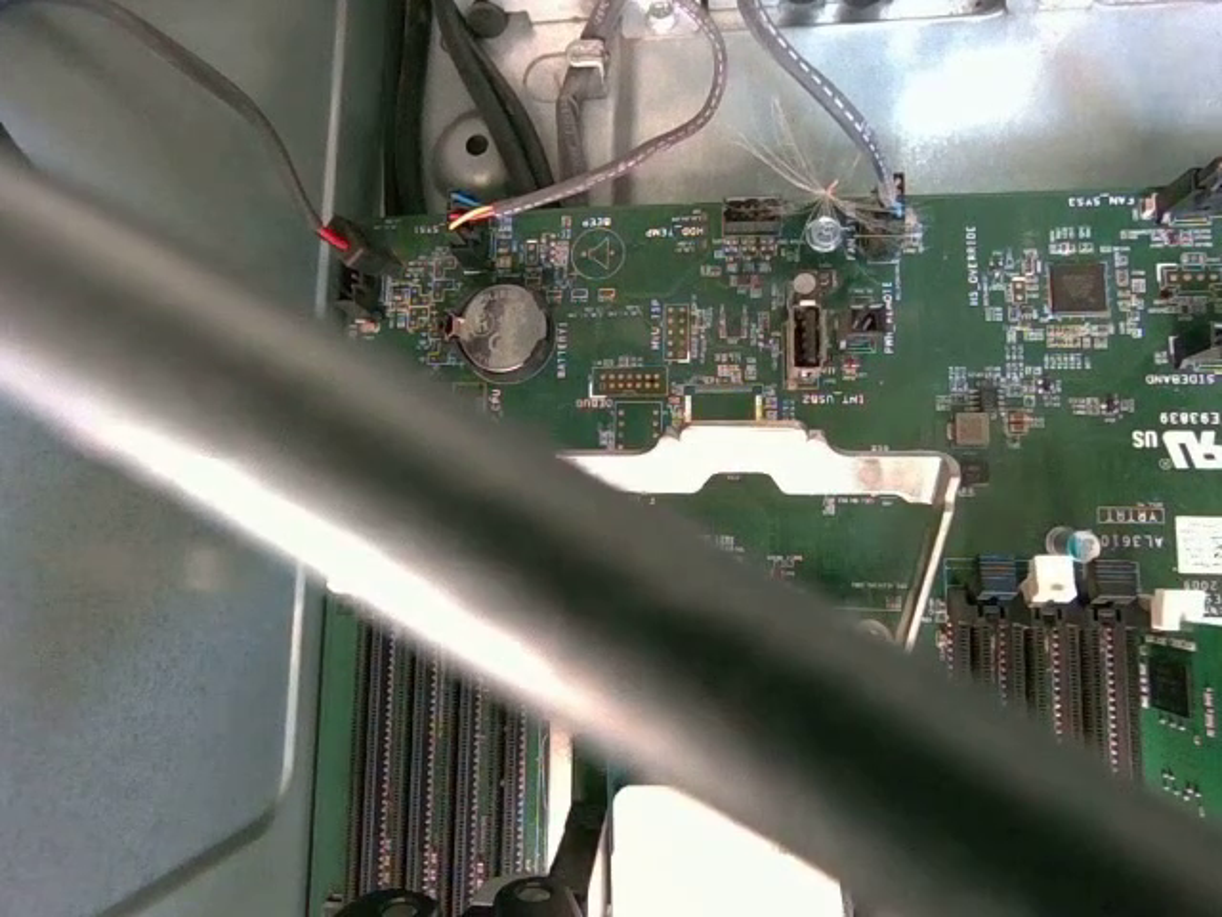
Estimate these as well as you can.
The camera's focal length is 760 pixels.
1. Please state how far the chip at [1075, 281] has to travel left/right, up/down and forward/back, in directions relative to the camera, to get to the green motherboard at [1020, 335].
left: 0.5 inches, down: 0.4 inches, forward: 0.0 inches
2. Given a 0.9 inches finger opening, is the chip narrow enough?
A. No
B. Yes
B
